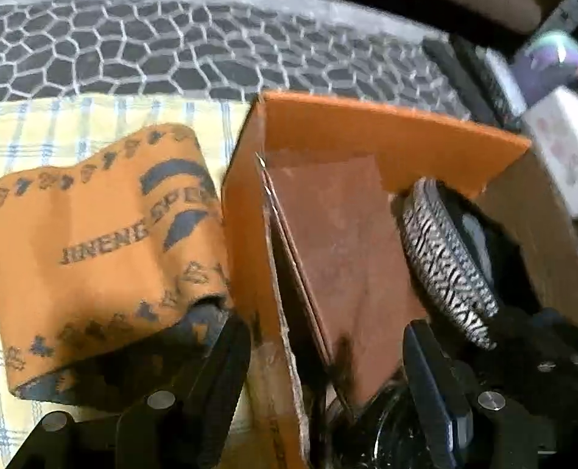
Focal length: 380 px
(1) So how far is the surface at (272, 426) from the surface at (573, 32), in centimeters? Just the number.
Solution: 223.9
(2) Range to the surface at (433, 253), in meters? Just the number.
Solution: 0.205
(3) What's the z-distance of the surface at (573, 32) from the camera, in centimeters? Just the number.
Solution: 134.9
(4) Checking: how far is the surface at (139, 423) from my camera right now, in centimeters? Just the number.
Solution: 6.9
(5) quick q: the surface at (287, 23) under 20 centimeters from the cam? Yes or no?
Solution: No.
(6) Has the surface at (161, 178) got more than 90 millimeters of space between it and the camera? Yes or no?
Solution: Yes.
